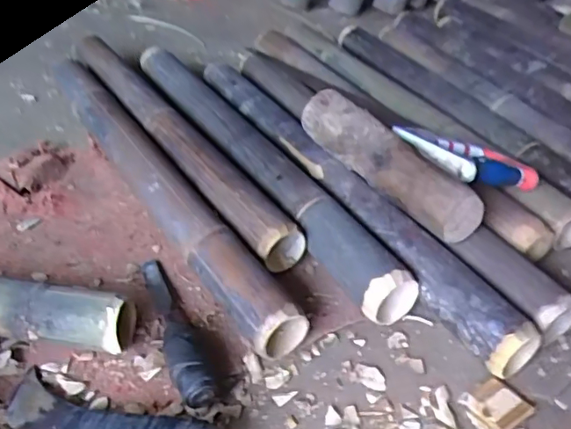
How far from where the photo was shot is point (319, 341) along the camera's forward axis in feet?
1.834

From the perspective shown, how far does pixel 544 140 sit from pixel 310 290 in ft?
1.258

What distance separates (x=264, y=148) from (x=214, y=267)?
0.735 feet

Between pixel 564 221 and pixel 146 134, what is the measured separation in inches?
21.18

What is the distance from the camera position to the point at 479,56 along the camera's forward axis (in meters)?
0.957

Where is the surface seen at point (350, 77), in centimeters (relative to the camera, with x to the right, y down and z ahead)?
(10.9, -22.7, 93.9)

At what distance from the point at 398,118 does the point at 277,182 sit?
233 mm

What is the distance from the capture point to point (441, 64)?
0.948 metres

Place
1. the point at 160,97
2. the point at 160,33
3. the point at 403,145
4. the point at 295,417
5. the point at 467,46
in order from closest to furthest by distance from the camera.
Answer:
the point at 295,417, the point at 403,145, the point at 160,97, the point at 467,46, the point at 160,33

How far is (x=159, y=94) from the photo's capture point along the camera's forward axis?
0.874 meters

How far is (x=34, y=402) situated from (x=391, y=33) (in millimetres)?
865

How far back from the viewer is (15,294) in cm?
52.4

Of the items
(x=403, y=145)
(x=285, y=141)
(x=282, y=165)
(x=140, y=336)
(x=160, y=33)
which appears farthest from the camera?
(x=160, y=33)

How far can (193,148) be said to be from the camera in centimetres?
73.9

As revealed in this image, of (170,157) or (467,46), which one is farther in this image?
(467,46)

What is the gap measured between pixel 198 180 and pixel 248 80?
1.039ft

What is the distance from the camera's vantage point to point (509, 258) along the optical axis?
1.912 feet

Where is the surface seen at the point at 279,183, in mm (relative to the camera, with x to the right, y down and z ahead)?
(-7, -37, 669)

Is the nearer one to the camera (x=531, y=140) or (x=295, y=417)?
(x=295, y=417)

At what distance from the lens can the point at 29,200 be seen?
28.18 inches

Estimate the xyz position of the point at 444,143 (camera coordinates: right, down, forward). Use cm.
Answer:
(18.9, -8.4, 67.3)

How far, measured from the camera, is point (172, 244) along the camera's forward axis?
647 mm

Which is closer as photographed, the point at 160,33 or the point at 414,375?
the point at 414,375
